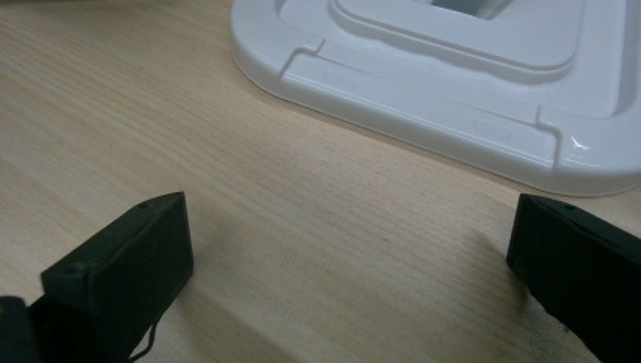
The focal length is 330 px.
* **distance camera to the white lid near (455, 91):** 12 centimeters
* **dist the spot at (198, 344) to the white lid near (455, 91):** 12 centimeters
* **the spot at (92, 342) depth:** 5 centimeters
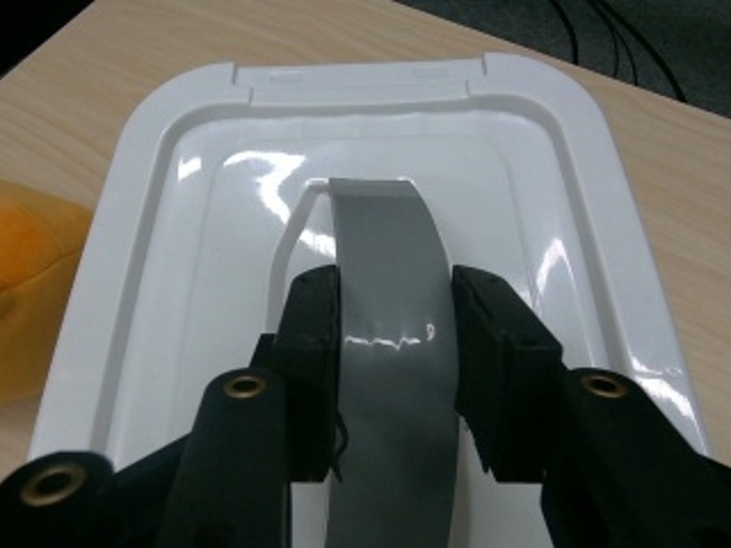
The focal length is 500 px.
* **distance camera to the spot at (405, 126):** 18 centimeters
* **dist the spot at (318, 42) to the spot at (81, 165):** 20 centimeters
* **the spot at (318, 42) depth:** 38 centimeters
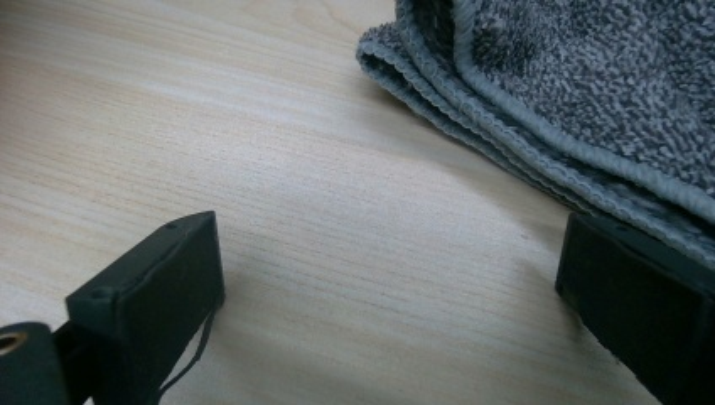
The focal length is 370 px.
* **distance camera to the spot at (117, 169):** 12 centimeters
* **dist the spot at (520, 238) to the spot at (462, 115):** 4 centimeters
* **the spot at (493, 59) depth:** 11 centimeters
